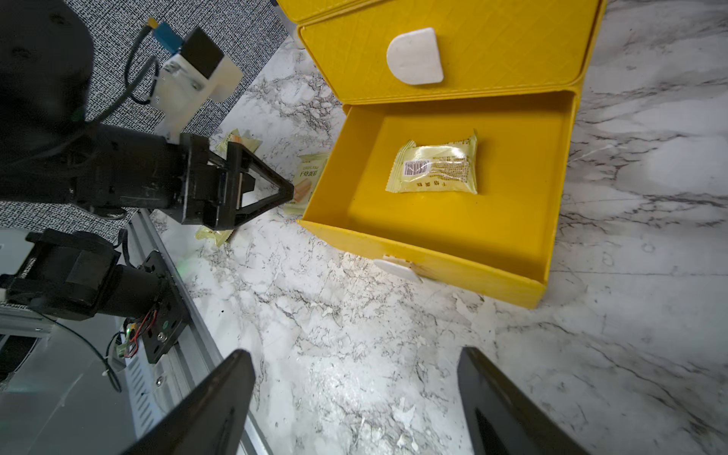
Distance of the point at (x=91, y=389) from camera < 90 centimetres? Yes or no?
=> Yes
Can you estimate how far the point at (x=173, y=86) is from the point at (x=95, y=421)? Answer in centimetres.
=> Around 43.3 centimetres
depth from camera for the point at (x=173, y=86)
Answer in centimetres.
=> Around 20.7 centimetres
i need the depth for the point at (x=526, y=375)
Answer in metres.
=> Around 0.167 metres
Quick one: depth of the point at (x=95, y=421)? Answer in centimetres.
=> Around 34.6 centimetres
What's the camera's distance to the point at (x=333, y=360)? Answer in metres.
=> Around 0.232 metres
